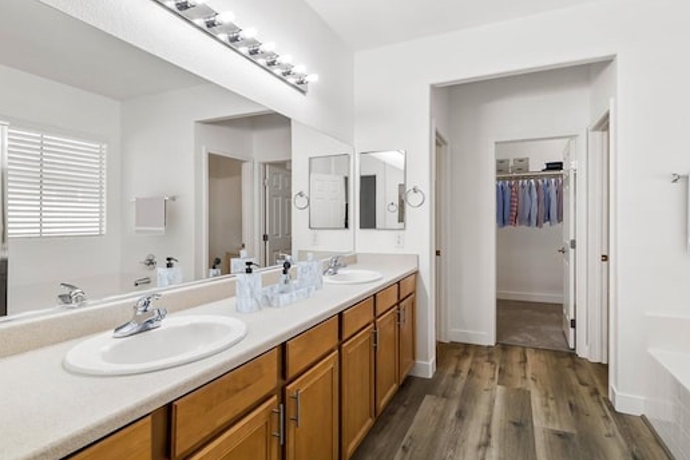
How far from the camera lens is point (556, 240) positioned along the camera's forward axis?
512 centimetres

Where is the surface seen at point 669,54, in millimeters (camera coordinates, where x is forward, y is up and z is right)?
(2181, 1069, 1966)

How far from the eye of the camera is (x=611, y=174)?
2.45 m

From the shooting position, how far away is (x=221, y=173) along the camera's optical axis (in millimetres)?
1838

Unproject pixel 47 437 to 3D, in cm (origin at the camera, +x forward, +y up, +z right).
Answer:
(65, -35, -51)

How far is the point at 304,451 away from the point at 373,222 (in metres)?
1.89

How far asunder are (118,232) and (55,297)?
288mm

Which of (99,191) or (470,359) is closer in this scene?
(99,191)

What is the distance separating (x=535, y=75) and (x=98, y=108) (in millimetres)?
3434

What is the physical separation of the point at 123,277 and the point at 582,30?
2991 mm

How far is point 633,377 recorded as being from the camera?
231 cm

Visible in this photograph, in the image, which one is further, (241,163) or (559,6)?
(559,6)

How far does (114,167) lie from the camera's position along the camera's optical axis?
1331 mm

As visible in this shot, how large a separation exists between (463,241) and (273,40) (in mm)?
2474

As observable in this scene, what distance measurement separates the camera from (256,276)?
1.57m

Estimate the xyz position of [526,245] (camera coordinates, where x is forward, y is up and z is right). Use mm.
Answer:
(5255, -211, 2594)

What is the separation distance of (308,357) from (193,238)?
0.76 m

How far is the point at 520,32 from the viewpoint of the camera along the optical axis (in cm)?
254

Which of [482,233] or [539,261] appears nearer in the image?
[482,233]

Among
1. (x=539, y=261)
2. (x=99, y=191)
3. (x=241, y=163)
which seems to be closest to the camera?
(x=99, y=191)

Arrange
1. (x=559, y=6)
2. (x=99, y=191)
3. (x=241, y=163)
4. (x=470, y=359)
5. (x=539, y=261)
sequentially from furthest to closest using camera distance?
(x=539, y=261)
(x=470, y=359)
(x=559, y=6)
(x=241, y=163)
(x=99, y=191)

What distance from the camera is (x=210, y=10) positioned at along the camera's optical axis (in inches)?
63.6

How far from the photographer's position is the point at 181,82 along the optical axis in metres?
1.56
